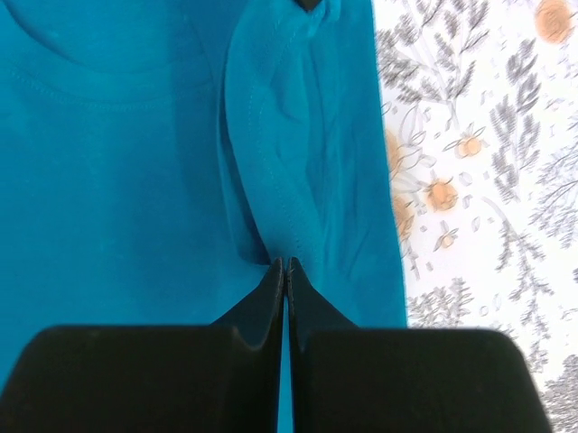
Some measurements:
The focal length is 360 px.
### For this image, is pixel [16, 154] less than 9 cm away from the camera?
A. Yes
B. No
B. No

